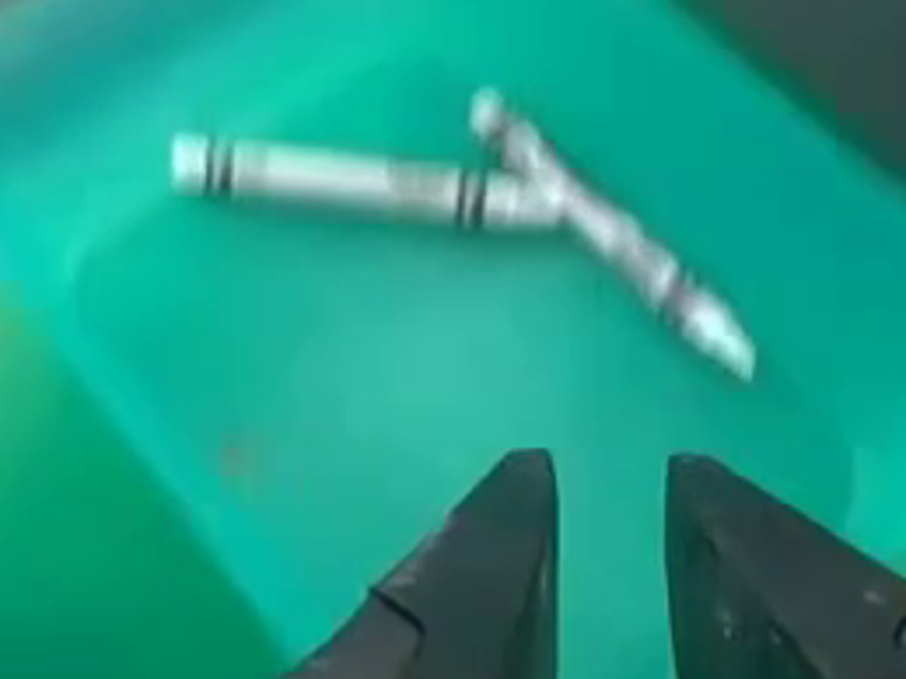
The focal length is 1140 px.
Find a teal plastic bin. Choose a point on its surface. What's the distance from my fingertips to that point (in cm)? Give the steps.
Where the fingertips would meet: pixel (615, 502), depth ≈ 11.0 cm
Teal plastic bin: pixel (327, 358), depth ≈ 25.5 cm
Forward = object depth − fingertip depth = 25.5 − 11.0 = 14.5 cm
Right of the fingertips ≈ -5.1 cm
Down from the fingertips ≈ -0.7 cm
Distance = √(forward² + right² + down²) = √(14.5² + (-5.1)² + (-0.7)²) = 15.4 cm
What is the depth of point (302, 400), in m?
0.250
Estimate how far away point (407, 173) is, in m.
0.277
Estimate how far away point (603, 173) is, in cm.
26.9
